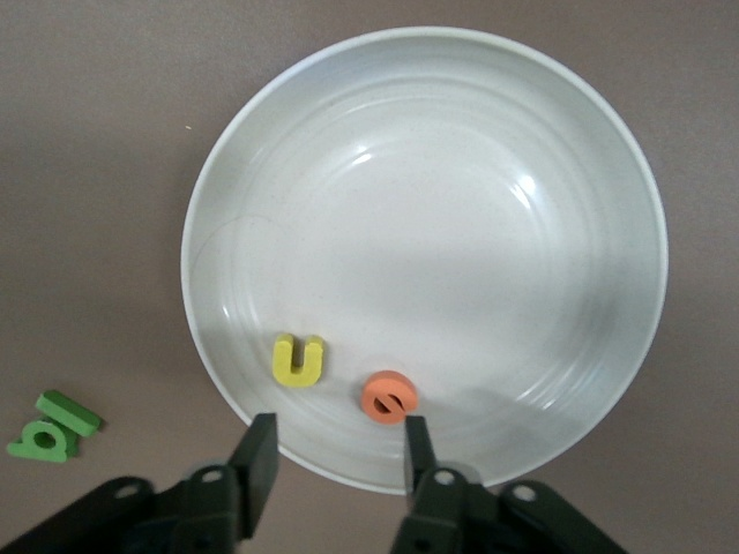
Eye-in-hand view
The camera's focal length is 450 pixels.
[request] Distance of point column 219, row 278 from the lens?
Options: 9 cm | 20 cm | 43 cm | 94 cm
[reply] 20 cm
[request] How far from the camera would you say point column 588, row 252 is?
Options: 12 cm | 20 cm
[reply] 20 cm
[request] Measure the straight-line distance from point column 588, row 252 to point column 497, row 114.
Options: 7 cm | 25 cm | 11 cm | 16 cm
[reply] 7 cm
